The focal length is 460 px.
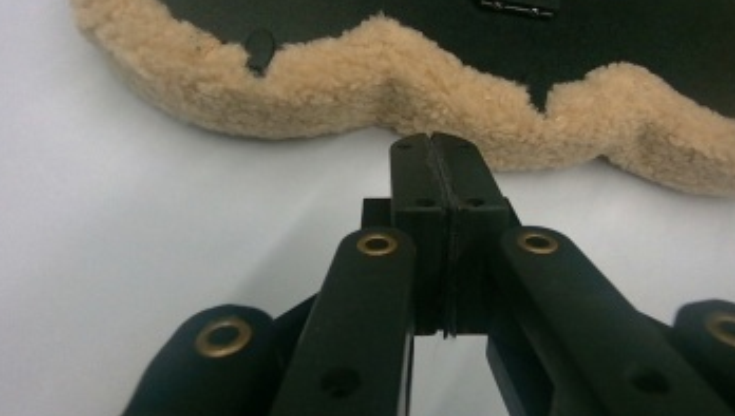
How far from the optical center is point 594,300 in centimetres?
6.1

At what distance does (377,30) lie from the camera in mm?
150

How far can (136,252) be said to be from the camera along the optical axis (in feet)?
0.448

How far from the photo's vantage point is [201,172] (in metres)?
0.150

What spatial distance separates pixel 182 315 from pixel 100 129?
6.8 centimetres

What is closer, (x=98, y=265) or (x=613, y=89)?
(x=98, y=265)

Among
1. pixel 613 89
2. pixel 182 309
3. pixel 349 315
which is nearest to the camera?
pixel 349 315

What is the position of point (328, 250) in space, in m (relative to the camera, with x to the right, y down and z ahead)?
(-0.012, 0.013, 0.144)

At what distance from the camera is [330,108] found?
0.148 meters

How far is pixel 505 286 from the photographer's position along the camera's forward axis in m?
0.072

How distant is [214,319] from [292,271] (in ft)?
0.246

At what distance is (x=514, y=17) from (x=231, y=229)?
132 mm

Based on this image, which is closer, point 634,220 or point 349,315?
point 349,315

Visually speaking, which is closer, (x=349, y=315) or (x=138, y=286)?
(x=349, y=315)

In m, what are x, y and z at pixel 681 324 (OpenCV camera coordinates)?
(0.042, 0.016, 0.059)

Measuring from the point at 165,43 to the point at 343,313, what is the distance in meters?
0.115

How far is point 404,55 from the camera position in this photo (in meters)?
0.147

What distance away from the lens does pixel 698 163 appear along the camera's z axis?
0.524 ft

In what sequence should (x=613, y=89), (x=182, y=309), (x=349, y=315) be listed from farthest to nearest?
1. (x=613, y=89)
2. (x=182, y=309)
3. (x=349, y=315)

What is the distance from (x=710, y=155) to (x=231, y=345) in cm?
17.5

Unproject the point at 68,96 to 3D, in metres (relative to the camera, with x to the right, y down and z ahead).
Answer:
(-0.097, -0.037, 0.155)

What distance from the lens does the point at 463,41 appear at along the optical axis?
0.163 metres

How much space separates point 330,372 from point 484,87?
0.402 ft
